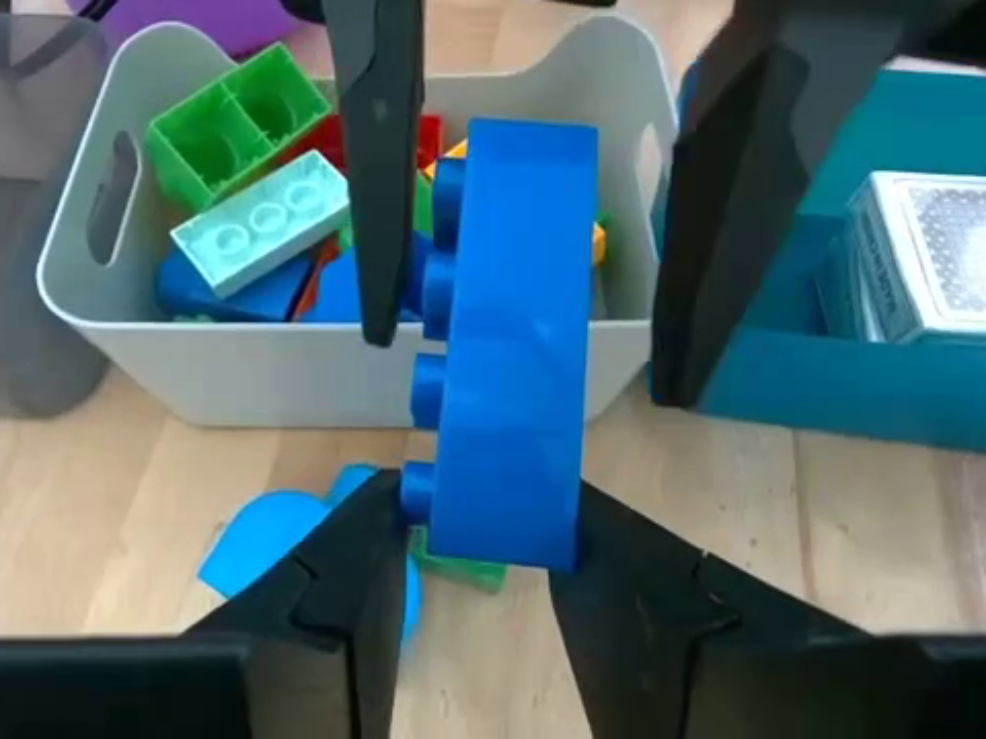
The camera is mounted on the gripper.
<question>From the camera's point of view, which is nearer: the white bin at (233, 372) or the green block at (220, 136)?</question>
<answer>white bin</answer>
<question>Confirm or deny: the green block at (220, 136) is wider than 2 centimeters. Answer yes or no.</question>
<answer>Yes</answer>
